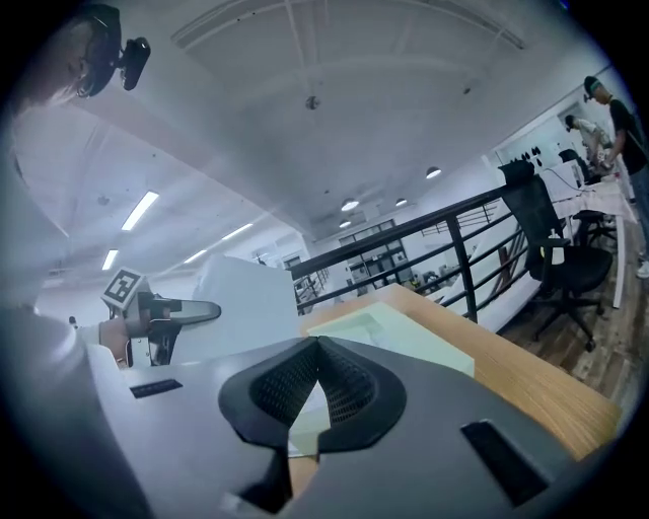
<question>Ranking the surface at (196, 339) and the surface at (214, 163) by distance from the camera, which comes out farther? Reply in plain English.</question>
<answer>The surface at (214, 163).</answer>
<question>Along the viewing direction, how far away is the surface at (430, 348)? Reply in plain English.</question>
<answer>The camera is 194mm from the surface at (430, 348).</answer>
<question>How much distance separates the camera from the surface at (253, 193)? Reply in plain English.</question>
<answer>The surface at (253, 193) sits about 1958mm away.</answer>
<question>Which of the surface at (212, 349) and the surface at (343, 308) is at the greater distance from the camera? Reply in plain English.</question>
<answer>The surface at (343, 308) sits farther back.</answer>
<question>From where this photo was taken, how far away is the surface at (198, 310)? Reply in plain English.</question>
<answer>It's about 188mm away.</answer>
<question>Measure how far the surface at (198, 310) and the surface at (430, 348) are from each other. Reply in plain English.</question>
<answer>362mm or so.</answer>
